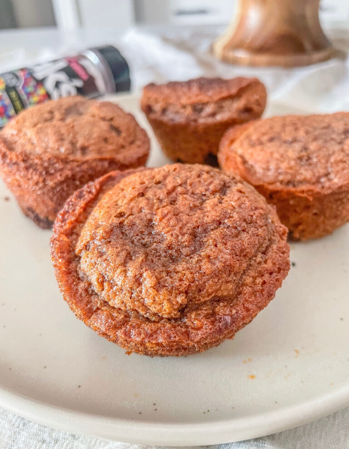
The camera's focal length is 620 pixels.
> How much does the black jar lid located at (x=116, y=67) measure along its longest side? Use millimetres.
42 millimetres
